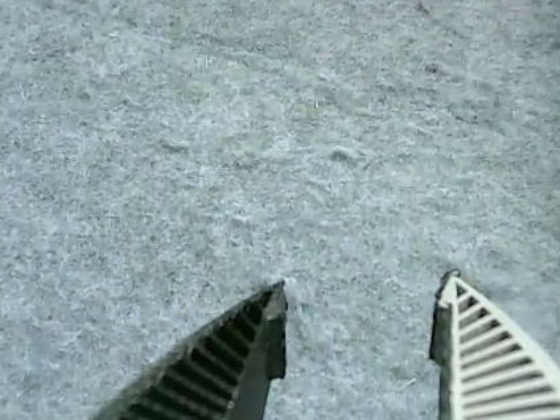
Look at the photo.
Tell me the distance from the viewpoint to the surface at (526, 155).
approximately 19.7 cm
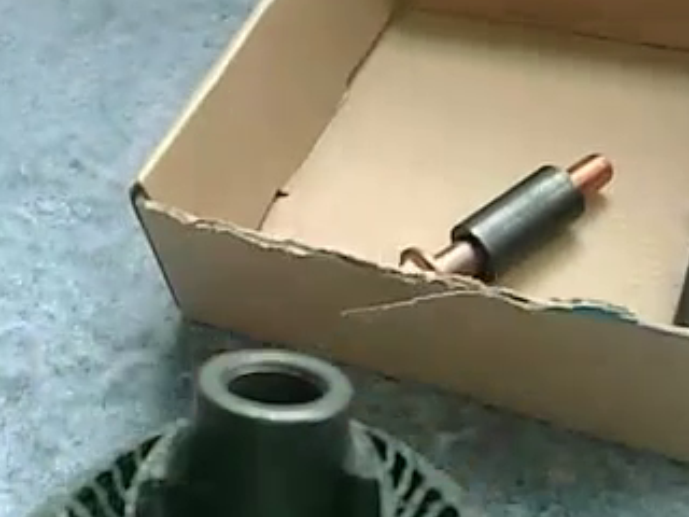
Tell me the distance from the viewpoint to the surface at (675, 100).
approximately 30.6 cm
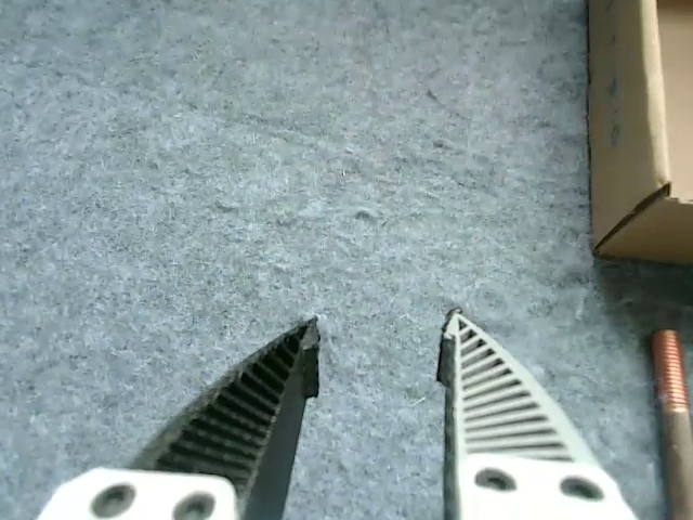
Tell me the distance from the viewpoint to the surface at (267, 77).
approximately 24.1 cm
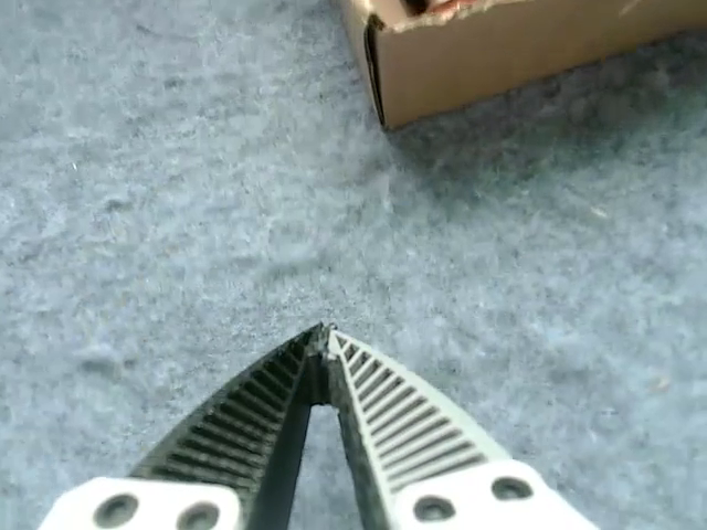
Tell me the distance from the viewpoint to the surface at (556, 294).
approximately 14.0 cm
